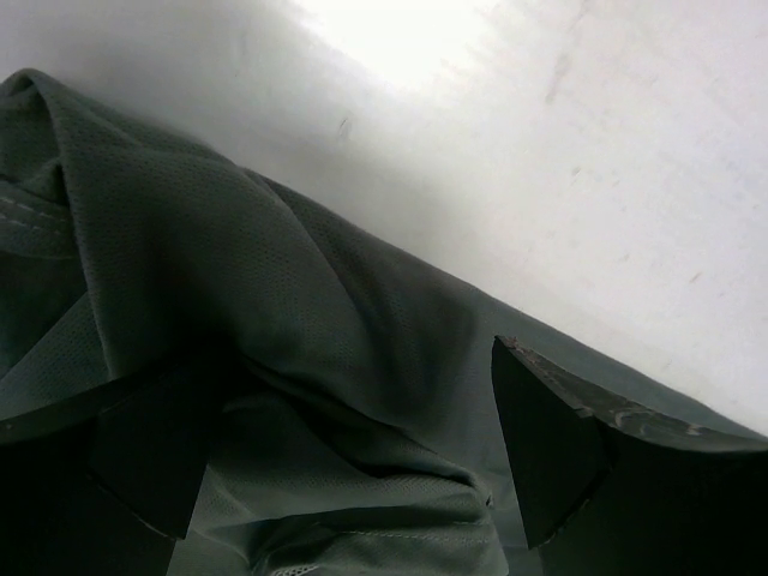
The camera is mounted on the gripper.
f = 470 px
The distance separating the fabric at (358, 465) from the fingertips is 0.055 metres.
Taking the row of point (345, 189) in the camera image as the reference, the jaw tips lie below it.
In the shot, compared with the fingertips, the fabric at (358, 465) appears lower.
